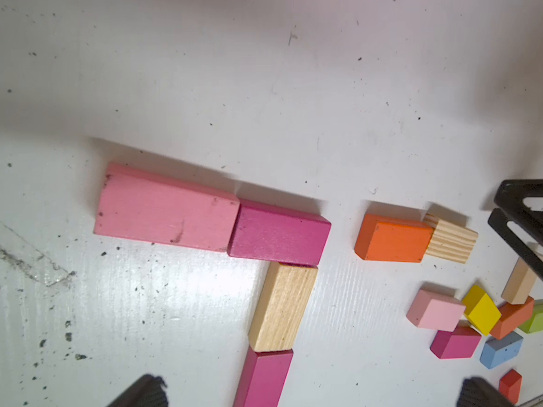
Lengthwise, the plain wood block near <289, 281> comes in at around 6.0 centimetres.
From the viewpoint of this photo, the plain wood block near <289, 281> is 19.8 centimetres away.
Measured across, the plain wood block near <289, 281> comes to 3.2 centimetres.
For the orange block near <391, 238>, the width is 3.1 centimetres.
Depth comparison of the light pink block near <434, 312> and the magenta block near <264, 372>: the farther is the light pink block.
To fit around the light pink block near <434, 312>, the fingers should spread 3.3 centimetres.
